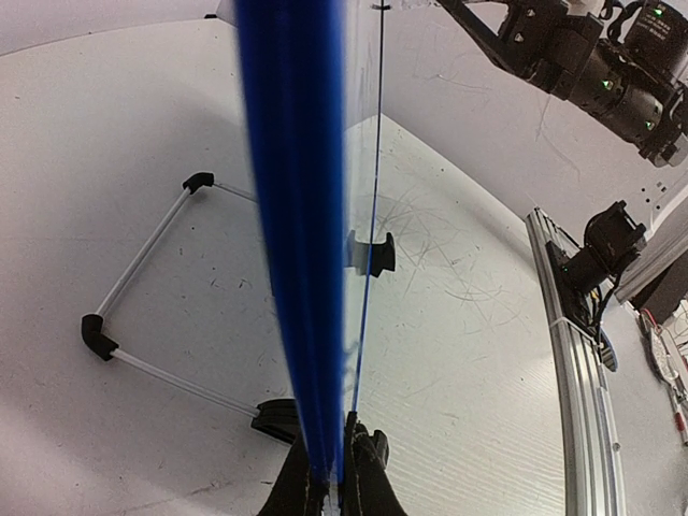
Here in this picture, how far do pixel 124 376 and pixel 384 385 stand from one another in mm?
161

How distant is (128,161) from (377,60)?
0.50 m

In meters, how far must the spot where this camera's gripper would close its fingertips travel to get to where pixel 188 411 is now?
0.10

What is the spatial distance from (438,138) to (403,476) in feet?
1.89

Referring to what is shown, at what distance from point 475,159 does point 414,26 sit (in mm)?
266

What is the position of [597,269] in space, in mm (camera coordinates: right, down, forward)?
(389, 26, 447)

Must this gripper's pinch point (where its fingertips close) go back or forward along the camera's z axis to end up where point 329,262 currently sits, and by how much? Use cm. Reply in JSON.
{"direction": "back", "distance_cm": 4.9}

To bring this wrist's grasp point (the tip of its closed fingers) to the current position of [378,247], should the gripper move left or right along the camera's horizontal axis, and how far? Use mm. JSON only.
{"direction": "right", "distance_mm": 36}

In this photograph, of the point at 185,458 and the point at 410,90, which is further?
the point at 410,90

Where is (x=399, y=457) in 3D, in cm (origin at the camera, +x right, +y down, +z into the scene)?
(4.0, 12.7, 20.0)

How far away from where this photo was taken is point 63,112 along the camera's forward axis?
0.24 meters

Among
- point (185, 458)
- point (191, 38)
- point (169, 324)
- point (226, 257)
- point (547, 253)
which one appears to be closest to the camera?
point (185, 458)

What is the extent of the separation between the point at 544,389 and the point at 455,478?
177 millimetres

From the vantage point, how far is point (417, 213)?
0.42 metres

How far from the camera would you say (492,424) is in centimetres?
25.3

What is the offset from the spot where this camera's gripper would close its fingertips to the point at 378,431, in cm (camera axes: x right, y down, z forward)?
(2.7, 5.8, 11.0)

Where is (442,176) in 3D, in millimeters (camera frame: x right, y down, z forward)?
(166, -115, 540)

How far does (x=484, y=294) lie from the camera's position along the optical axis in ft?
1.23

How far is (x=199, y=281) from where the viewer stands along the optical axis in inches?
8.55

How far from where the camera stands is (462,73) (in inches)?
21.96

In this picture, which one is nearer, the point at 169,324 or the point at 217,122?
the point at 169,324

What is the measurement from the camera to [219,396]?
177 mm

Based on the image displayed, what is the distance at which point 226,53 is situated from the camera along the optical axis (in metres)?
0.48

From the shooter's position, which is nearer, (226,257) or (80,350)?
(80,350)

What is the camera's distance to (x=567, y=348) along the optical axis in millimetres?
377

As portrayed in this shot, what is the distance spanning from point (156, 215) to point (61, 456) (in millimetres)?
166

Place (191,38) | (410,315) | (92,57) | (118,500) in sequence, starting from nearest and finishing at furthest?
(118,500), (410,315), (92,57), (191,38)
